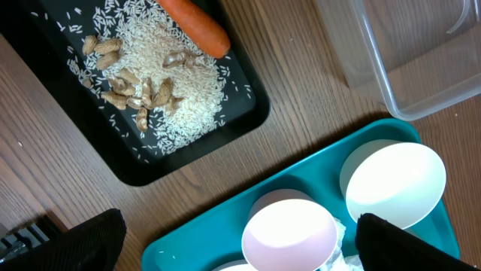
As seen in the photo, from the gripper the black tray at pixel (32, 33) is off to the left.
The black tray at pixel (32, 33), compared to the pink bowl at pixel (289, 236), appears on the left side in the image.
Toward the black tray at pixel (32, 33), the pink bowl at pixel (289, 236) must move in the image in this vertical direction: up.
